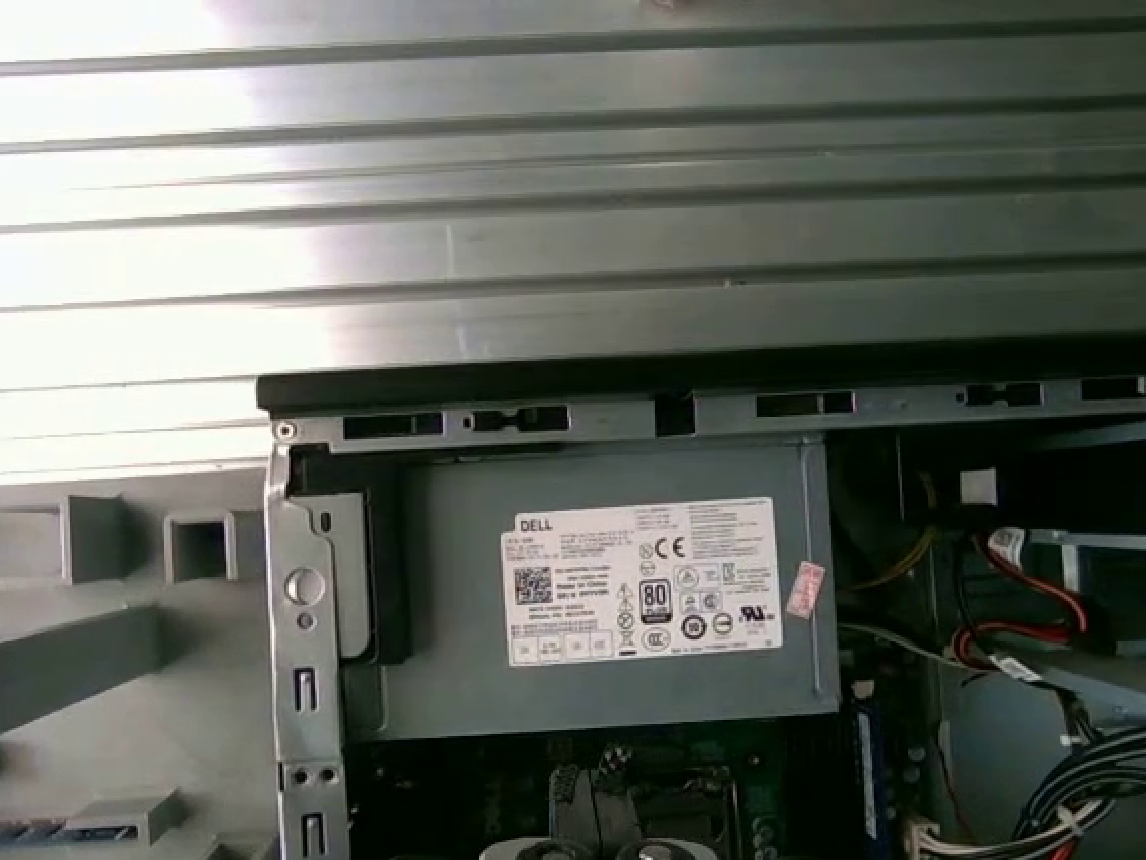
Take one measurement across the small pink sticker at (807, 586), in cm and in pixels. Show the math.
Real size ≈ 1.5 cm
Edges: (798, 615), (815, 564)
Size in pixels = √((815 − 798)² + (615 − 564)²) = 54 px
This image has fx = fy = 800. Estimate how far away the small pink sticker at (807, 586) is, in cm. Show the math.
Depth = focal length × real size / size in pixels = 800 × 1.5 / 54 = 22.2 cm
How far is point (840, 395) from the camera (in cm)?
21.6
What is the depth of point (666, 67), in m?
0.386
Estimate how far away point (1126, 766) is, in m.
0.305
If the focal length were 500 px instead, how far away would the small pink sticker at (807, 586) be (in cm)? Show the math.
Depth = focal length × real size / size in pixels = 500 × 1.5 / 54 = 13.9 cm
